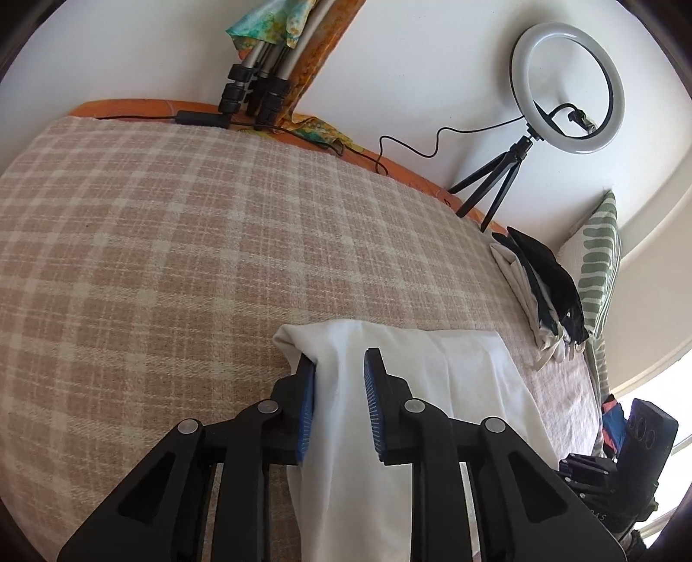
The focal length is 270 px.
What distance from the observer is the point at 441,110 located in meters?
0.34

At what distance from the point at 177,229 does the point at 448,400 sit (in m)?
0.22

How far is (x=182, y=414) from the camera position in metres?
0.10

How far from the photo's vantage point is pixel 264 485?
5.0 cm

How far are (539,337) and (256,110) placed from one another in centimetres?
52.8

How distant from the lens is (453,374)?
166mm

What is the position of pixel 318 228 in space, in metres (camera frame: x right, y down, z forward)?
(-0.019, -0.049, 0.224)

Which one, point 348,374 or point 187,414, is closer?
point 187,414

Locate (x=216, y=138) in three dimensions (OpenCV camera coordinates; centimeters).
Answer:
(-13.3, -15.8, 23.0)

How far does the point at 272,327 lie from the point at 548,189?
2.447ft

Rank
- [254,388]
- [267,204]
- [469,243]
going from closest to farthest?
1. [254,388]
2. [267,204]
3. [469,243]

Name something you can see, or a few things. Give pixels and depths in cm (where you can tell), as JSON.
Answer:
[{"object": "green striped pillow", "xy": [601, 251]}, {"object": "white folded garment", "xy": [454, 372], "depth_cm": 16.8}, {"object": "plaid blanket", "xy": [173, 238], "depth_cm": 15.2}, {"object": "tripod", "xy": [517, 152], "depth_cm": 34.7}]

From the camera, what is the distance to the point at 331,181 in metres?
0.28

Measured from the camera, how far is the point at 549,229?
66.3 cm

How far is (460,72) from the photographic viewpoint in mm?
277

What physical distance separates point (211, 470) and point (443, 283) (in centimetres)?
26.9

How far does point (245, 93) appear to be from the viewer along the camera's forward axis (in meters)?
0.24

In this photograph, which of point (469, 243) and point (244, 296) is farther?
point (469, 243)
